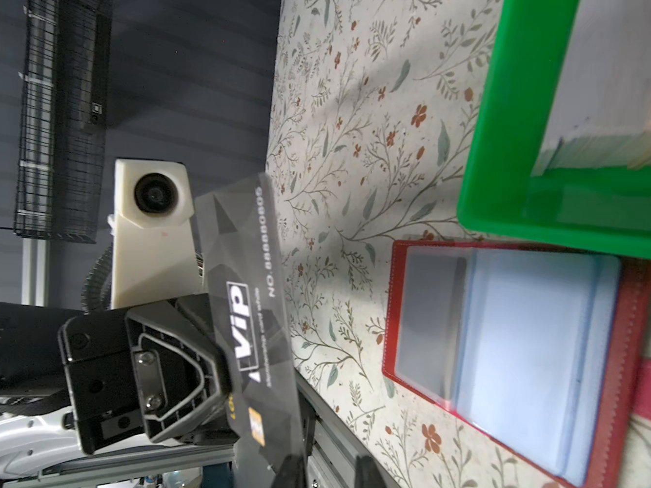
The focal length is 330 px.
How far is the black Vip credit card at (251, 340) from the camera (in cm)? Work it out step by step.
Physical size ≈ 8.5 cm
Edges: (231, 185), (267, 460)
Size in pixels = √((267 − 231)² + (460 − 185)²) = 277 px
Depth = focal length × physical size ÷ size in pixels = 330 × 8.5 ÷ 277 = 10.1 cm
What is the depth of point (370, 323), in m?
0.306
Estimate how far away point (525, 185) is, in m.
0.173
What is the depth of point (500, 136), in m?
0.160
